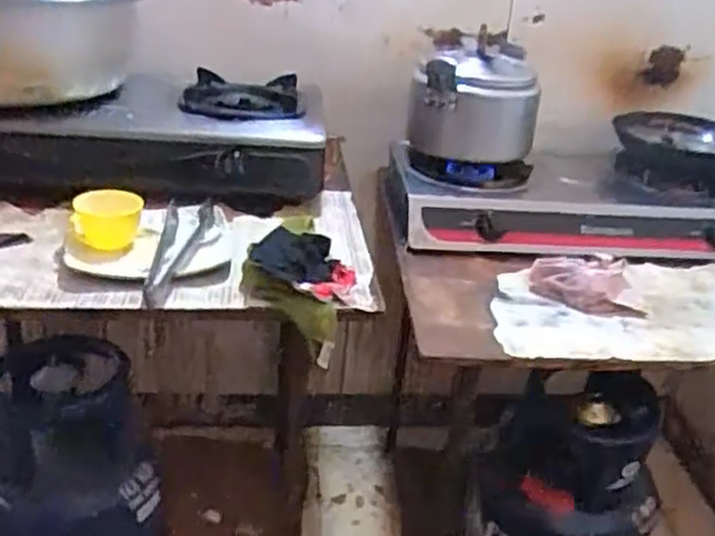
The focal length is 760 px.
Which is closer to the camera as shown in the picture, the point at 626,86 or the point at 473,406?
the point at 626,86

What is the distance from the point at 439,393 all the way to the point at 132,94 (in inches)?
40.05

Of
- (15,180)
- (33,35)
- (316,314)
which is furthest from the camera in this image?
(15,180)

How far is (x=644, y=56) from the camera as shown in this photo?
1562 mm

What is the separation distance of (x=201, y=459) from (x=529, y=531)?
2.777 feet

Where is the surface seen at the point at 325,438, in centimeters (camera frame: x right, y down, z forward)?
(-7.6, 41.3, 183.4)

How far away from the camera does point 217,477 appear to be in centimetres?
171.6

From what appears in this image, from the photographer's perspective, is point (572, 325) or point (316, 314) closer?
point (316, 314)

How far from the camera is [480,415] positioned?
182.0cm

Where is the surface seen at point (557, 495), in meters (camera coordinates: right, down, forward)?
(0.326, 0.373, 1.217)

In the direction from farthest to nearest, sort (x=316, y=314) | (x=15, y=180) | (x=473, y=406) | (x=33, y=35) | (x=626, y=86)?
(x=473, y=406) → (x=626, y=86) → (x=15, y=180) → (x=33, y=35) → (x=316, y=314)

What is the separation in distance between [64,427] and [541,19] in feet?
3.84

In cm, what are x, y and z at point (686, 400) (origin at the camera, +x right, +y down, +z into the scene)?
(74.8, 30.3, 167.4)

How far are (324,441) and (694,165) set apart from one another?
103.6 centimetres

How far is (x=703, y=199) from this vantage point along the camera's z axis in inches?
52.97

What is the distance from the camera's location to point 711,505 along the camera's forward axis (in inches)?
66.50

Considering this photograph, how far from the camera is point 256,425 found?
194.9cm

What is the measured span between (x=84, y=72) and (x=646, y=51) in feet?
3.62

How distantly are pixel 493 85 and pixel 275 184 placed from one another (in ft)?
1.30

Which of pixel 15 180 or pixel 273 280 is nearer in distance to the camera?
pixel 273 280

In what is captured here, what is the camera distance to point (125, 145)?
46.18 inches

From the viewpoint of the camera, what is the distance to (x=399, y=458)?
5.918 ft

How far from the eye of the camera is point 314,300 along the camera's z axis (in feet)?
3.04
